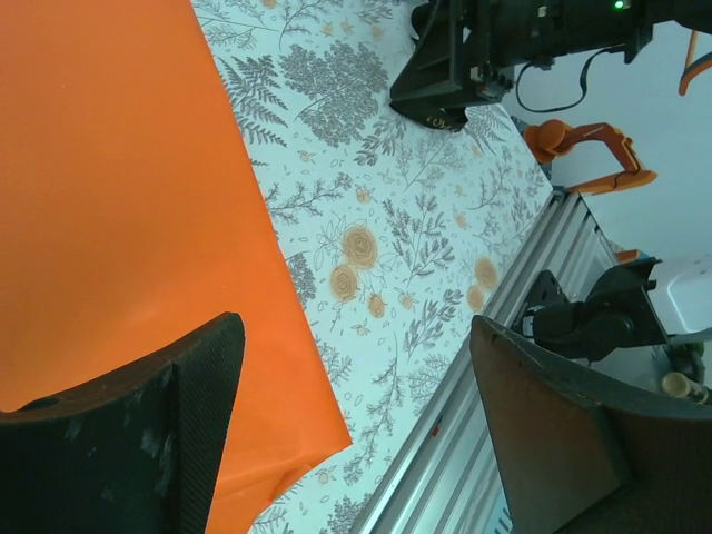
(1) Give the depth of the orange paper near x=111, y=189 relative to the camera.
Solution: 243 millimeters
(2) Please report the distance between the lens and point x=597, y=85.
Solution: 611 millimeters
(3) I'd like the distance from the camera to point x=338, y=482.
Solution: 325 millimeters
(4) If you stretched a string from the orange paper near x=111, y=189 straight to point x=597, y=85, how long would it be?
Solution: 645 millimeters
